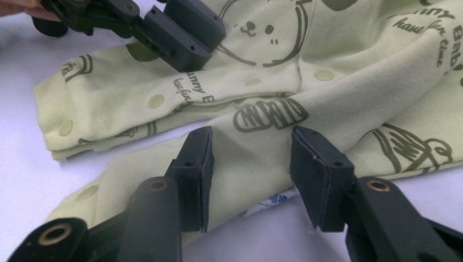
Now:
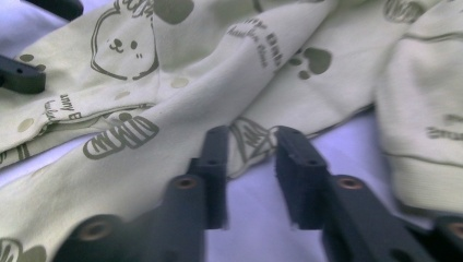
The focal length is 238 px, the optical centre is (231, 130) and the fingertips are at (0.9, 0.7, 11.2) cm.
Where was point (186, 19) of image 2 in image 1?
[352, 5]
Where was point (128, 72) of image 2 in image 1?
[258, 58]
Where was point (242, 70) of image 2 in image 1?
[416, 67]
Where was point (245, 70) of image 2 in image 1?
[418, 67]
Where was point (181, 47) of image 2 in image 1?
[335, 37]
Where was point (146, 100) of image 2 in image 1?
[287, 89]
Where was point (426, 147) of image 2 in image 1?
out of view
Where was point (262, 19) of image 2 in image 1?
[446, 9]
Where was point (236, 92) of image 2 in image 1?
[400, 90]
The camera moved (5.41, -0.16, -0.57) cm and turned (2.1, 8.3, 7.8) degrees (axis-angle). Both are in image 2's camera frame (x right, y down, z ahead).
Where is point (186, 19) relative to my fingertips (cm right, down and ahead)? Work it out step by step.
Same point in image 1: (352, 5)
Lens distortion: small
With the camera's turn undone = (352, 5) rotated by (-2.1, -8.3, -7.8) degrees = (294, 10)
Disparity in x = 294 − 186 = 108 px
Pixels from centre = 294 − 231 = 63 px
Depth = (focal length × move right − pixels from centre × move ahead) ÷ disparity = (238 × 5.41 − 63 × (-0.57)) ÷ 108 = (1287.58 − (-35.91)) ÷ 108 = 1323.49 ÷ 108 = 12.3 cm
Right of the camera = (x − centre x) × depth ÷ focal length = (186 − 231) × 12.3 ÷ 238 = -2.3 cm
Down from the camera = (y − centre y) × depth ÷ focal length = (19 − 130) × 12.3 ÷ 238 = -5.7 cm
Offset = (right, down, depth) − fingertips = (-2.3, -5.7, 12.3) − (0.9, 0.7, 11.2) = (-3.2, -6.4, 1.1) cm
Would closing now pinch that exact spot? no
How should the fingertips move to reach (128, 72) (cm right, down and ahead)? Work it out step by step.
Same point in image 1: (258, 58)
Lens distortion: small
With the camera's turn undone = (258, 58) rotated by (-2.1, -8.3, -7.8) degrees = (214, 67)
Disparity in x = 214 − 128 = 86 px
Pixels from centre = 214 − 231 = -17 px
Depth = (focal length × move right − pixels from centre × move ahead) ÷ disparity = (238 × 5.41 − (-17) × (-0.57)) ÷ 86 = (1287.58 − 9.69) ÷ 86 = 1277.89 ÷ 86 = 14.9 cm
Right of the camera = (x − centre x) × depth ÷ focal length = (128 − 231) × 14.9 ÷ 238 = -6.4 cm
Down from the camera = (y − centre y) × depth ÷ focal length = (72 − 130) × 14.9 ÷ 238 = -3.6 cm
Offset = (right, down, depth) − fingertips = (-6.4, -3.6, 14.9) − (0.9, 0.7, 11.2) = (-7.3, -4.3, 3.7) cm
Would closing now pinch that exact spot? no
